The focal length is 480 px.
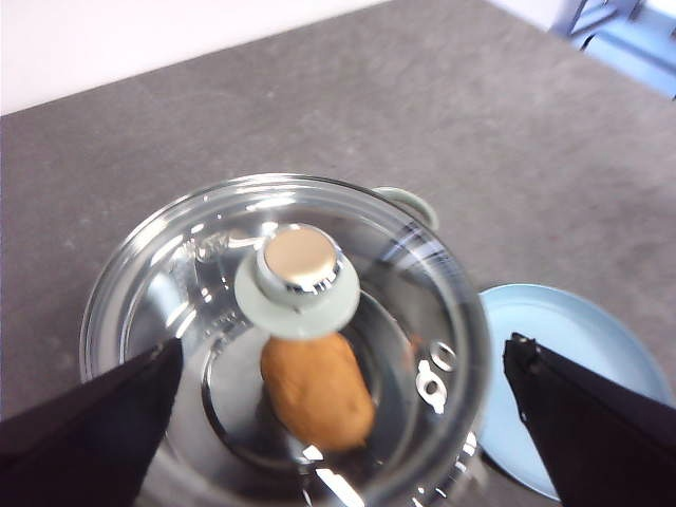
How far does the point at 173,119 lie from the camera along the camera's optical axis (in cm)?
61.4

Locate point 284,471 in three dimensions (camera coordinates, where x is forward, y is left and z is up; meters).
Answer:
(0.309, 0.039, -0.140)

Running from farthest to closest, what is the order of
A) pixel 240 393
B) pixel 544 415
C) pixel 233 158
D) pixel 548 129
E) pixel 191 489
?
pixel 548 129
pixel 233 158
pixel 240 393
pixel 191 489
pixel 544 415

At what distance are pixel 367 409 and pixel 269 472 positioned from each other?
7.4 centimetres

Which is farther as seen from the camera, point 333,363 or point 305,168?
point 305,168

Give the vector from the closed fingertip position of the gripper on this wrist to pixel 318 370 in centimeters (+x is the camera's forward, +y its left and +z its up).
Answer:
(18.0, 1.8, -4.9)

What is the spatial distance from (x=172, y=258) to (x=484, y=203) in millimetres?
389

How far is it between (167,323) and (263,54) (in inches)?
21.26

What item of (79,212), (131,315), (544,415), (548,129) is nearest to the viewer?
(544,415)

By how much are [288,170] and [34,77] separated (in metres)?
0.326

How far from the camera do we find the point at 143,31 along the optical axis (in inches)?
25.16

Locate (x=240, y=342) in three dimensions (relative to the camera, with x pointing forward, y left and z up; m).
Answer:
(0.404, 0.089, -0.075)

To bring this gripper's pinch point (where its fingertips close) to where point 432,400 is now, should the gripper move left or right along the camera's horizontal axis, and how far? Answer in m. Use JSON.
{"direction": "right", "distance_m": 0.052}

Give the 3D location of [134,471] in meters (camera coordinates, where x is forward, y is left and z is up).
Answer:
(0.106, 0.046, -0.048)

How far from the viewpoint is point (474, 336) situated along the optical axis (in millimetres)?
308

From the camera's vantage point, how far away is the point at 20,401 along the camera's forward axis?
38.2 cm

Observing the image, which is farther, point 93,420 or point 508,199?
point 508,199

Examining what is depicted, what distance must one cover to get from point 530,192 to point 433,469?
17.40 inches

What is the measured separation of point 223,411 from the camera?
0.365 metres

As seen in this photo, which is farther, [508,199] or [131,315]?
[508,199]

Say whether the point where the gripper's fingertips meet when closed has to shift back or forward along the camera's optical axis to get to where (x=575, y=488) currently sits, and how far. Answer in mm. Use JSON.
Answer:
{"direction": "back", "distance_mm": 30}

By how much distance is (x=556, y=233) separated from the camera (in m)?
0.568

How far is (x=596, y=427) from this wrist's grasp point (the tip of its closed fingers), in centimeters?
6.3

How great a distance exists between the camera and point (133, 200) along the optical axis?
522mm

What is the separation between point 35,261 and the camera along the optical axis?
46.3 cm

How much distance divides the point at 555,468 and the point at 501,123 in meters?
0.661

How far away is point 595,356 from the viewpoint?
0.463 metres
